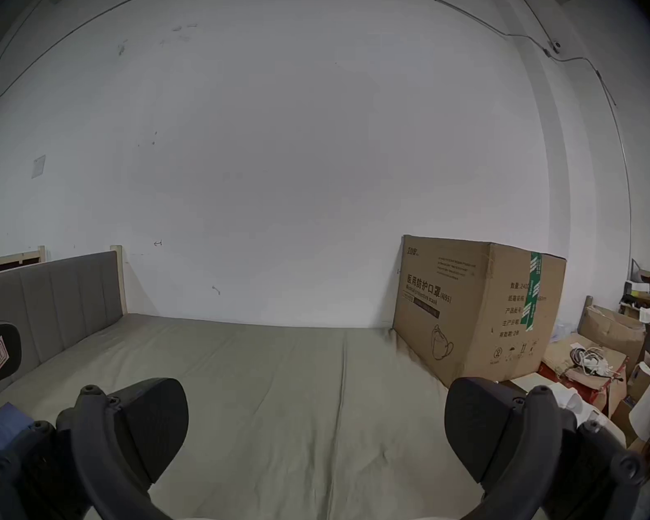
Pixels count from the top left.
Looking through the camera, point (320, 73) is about 98.3 cm away.
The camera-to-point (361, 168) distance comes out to 107.7 cm.
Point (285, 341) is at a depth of 95.5 cm.
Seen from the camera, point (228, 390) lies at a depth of 57.4 cm.
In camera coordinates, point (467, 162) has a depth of 111.5 cm.
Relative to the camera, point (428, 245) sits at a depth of 93.4 cm.
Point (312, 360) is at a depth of 82.3 cm.
